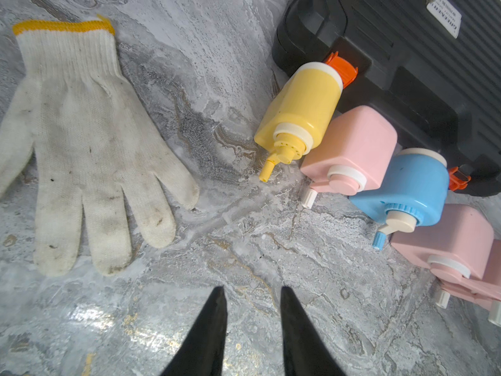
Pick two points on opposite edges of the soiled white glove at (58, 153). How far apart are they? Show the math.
Real size ≈ 17.1 cm
Edge pixels: (20, 82), (121, 269)
Size in the image = √((121 - 20)² + (269 - 82)²) = 213 px
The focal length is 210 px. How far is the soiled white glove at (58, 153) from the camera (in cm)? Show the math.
Distance = focal length × real size / size in the image = 210 × 17.1 / 213 = 16.9 cm
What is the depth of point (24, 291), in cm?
16.6
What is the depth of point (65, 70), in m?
0.184
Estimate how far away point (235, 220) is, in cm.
22.6
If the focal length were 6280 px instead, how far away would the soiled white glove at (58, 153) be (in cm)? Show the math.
Distance = focal length × real size / size in the image = 6280 × 17.1 / 213 = 504.2 cm
